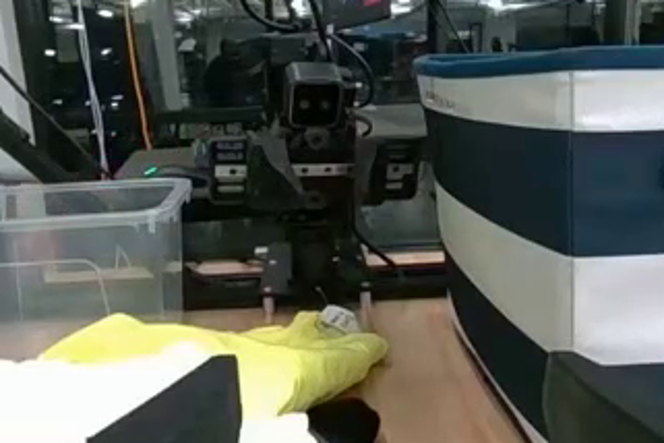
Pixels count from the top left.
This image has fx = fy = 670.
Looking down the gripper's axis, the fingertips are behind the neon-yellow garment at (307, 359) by 13 inches.
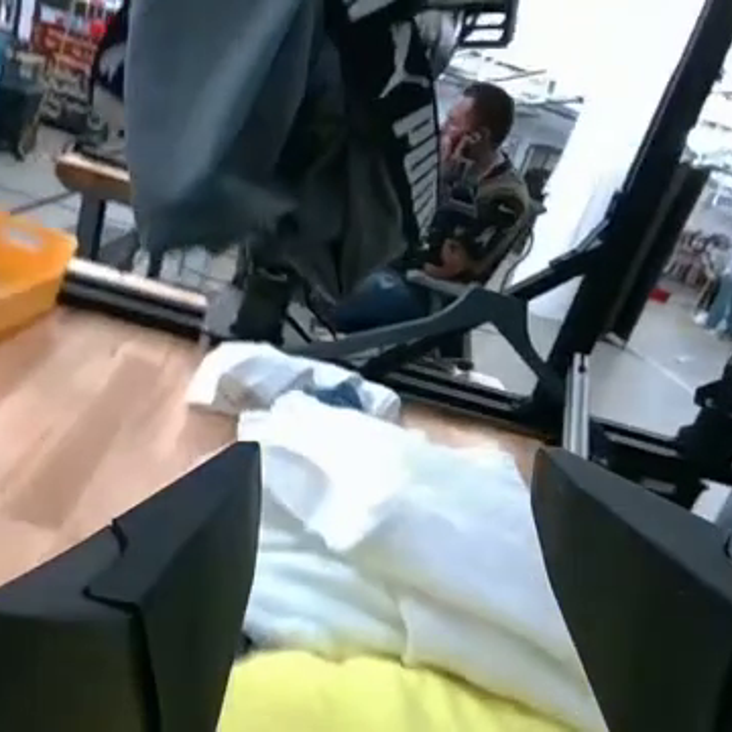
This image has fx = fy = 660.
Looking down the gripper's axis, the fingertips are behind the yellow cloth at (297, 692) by 4 inches.
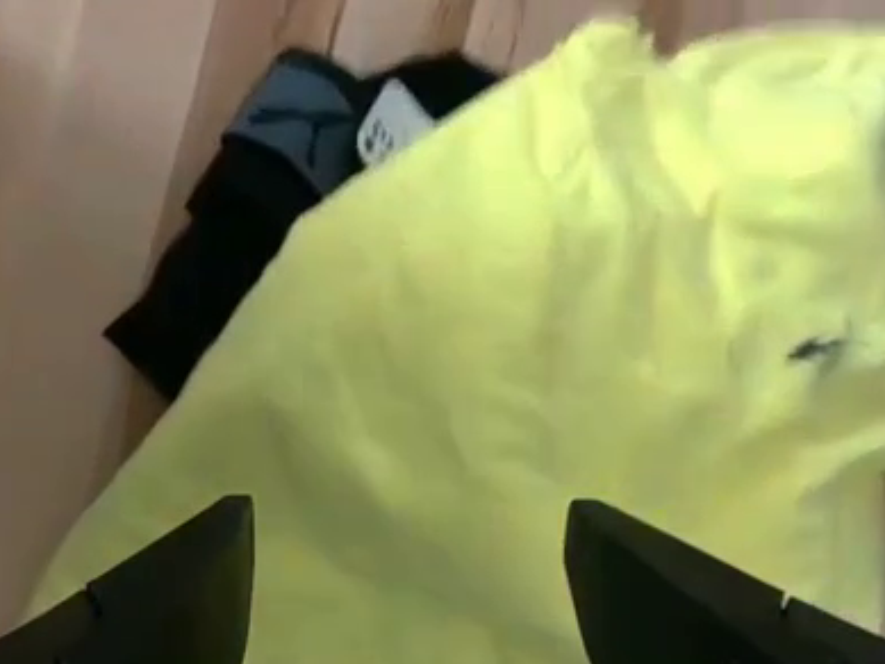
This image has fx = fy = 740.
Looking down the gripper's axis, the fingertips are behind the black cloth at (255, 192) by 6 inches.
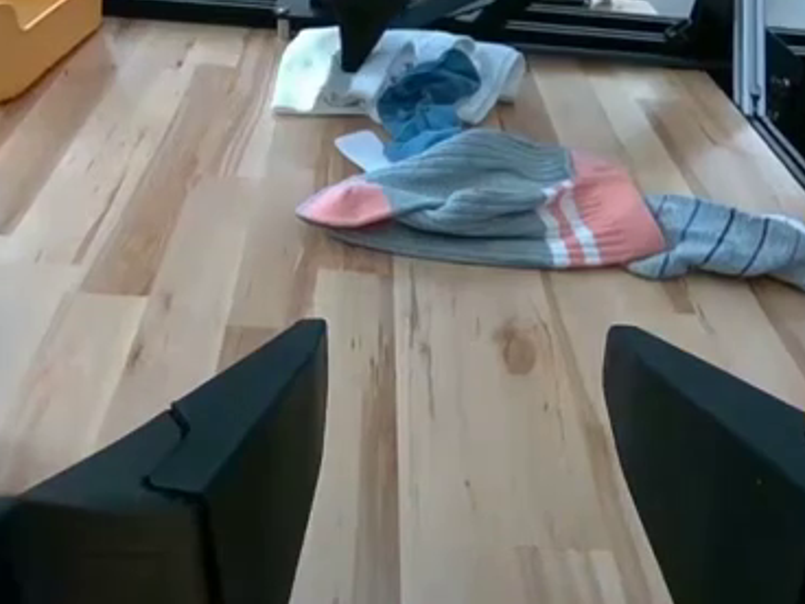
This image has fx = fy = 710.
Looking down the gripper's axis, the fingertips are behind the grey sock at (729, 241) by 13 inches.
